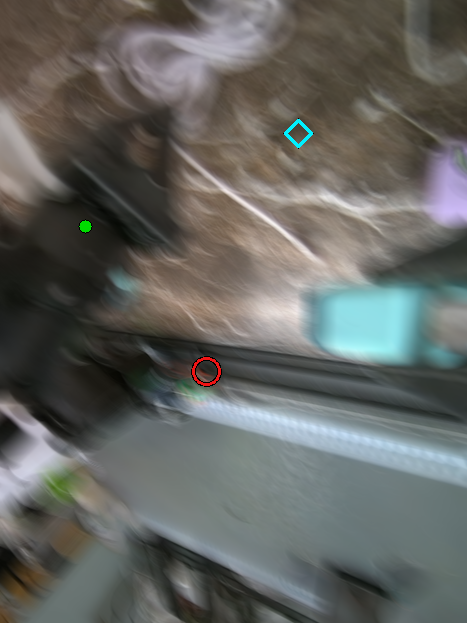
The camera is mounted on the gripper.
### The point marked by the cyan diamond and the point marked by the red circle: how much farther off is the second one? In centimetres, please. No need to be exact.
12cm.

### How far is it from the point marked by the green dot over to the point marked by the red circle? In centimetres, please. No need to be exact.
24cm.

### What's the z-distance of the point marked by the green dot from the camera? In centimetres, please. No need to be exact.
14cm.

